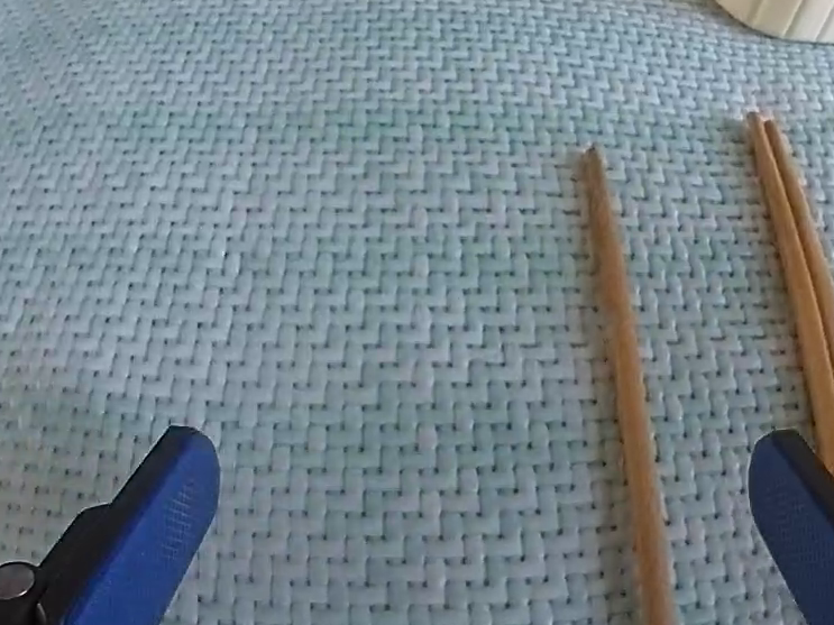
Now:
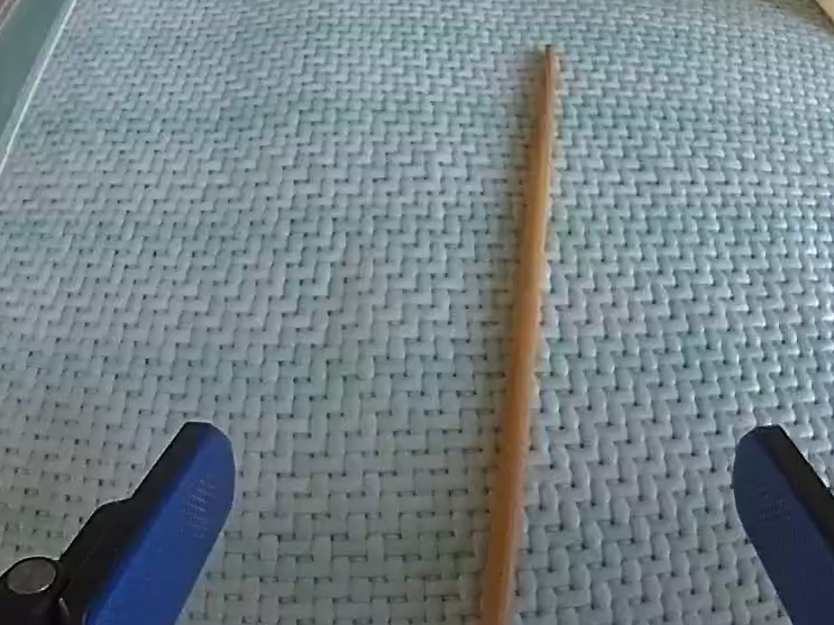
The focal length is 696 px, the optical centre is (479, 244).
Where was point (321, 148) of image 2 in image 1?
[49, 170]
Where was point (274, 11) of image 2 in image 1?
[61, 14]
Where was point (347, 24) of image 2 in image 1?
[120, 25]
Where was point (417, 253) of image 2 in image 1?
[101, 291]
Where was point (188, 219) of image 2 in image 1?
out of view
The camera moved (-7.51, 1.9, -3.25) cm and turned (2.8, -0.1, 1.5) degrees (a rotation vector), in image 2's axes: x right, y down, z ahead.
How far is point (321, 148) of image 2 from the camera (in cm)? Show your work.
Same point in image 1: (49, 170)
Lens distortion: too large to triangulate
Estimated depth ~ 20.3 cm
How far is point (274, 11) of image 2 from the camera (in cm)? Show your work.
Same point in image 1: (61, 14)
Lens distortion: too large to triangulate
Estimated depth ~ 24.5 cm
